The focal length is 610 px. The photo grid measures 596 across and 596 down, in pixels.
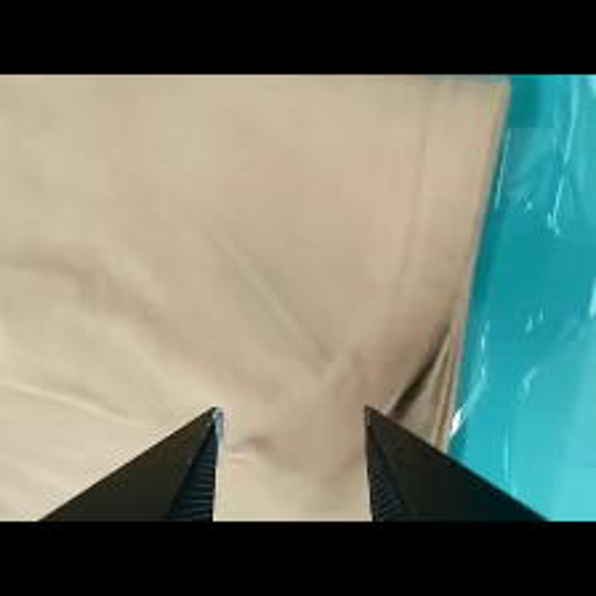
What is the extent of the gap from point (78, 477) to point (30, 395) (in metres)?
0.05

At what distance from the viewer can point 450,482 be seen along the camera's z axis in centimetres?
11.7

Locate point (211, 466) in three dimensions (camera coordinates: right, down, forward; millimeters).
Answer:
(-12, 35, 155)

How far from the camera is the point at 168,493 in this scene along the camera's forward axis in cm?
12.0

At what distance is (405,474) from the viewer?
0.12 m

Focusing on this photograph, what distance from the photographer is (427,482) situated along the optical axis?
0.12 m

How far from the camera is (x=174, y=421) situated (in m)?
0.28

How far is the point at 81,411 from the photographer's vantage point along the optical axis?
29.4 centimetres

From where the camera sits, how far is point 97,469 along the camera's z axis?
1.001ft

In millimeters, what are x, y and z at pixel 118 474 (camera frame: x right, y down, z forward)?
(-29, 29, 124)

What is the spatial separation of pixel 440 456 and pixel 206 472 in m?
0.06

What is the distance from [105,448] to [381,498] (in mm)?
185

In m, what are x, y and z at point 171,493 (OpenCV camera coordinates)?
(-0.017, 0.033, 0.122)

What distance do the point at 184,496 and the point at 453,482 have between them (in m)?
0.06

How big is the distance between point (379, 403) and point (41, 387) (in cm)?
16.3

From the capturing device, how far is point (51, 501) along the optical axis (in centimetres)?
32.4

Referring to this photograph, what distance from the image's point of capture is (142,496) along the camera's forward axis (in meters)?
0.11
